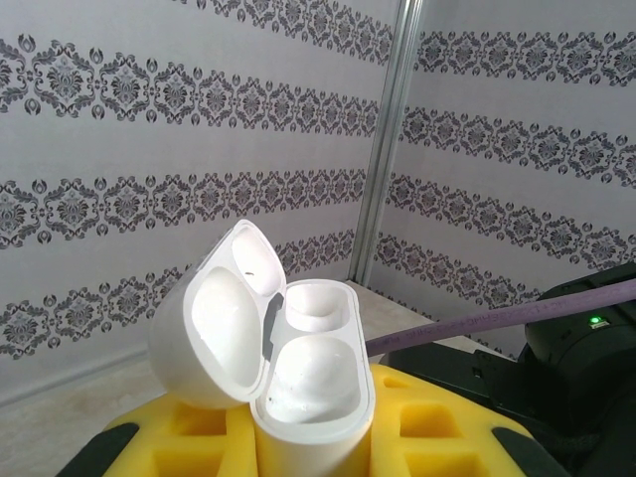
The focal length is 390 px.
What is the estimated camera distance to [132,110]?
0.443 m

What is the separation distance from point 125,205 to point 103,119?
0.332ft

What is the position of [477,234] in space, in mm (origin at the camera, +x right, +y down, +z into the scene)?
(308, -14, 723)

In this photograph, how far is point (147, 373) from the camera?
1.618 feet

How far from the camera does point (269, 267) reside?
0.104 m

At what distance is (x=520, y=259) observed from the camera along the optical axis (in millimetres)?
679

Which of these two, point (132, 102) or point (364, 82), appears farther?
point (364, 82)

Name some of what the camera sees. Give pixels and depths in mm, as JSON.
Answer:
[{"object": "open charging case", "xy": [298, 348], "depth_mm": 79}]

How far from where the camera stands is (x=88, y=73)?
15.68 inches

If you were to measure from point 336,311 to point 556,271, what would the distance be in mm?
676

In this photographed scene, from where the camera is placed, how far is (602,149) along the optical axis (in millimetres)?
577

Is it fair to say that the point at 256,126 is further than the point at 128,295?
Yes

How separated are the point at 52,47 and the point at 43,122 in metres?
0.072

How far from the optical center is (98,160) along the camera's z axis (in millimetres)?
433

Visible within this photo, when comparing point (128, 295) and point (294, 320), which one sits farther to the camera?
point (128, 295)

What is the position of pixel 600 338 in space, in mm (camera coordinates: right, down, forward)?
(127, 42, 170)

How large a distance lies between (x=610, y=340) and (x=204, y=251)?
1.657ft

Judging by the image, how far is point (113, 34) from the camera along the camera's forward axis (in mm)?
404
